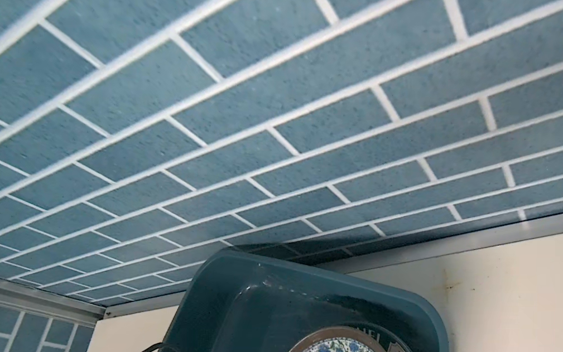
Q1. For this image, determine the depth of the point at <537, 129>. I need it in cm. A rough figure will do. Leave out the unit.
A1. 25

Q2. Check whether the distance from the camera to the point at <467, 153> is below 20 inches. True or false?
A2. True.

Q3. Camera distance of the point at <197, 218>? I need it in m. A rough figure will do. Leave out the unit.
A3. 0.45

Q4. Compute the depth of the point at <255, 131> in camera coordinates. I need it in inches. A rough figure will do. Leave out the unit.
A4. 12

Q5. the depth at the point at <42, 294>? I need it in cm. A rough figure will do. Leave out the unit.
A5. 74

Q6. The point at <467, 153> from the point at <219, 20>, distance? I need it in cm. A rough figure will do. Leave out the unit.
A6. 20

